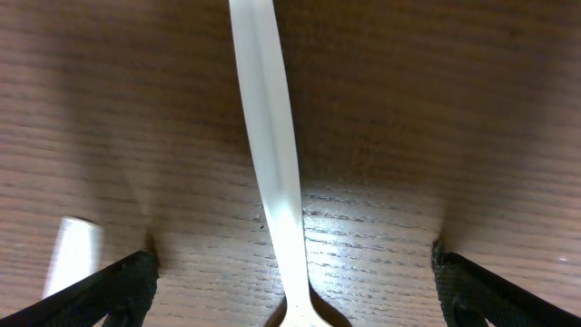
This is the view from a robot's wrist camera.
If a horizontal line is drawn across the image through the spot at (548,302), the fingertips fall above it.
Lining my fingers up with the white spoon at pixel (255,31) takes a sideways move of 0.8 centimetres to the left.
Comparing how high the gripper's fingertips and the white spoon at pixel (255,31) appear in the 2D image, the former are lower.
